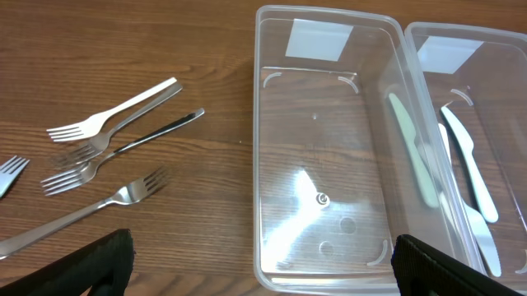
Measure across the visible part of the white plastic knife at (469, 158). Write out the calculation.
Real size ≈ 16.5 cm
Edge pixels: (451, 111), (494, 222)
Apparent size = √((494 - 451)² + (222 - 111)²) = 119 px
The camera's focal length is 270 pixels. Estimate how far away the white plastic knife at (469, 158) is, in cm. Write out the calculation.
Depth = focal length × real size / apparent size = 270 × 16.5 / 119 = 37.4 cm
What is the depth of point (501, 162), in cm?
38.2
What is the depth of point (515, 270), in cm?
31.7
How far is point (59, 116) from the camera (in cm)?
34.0
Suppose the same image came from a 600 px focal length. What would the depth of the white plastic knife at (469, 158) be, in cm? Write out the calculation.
Depth = focal length × real size / apparent size = 600 × 16.5 / 119 = 83.2 cm
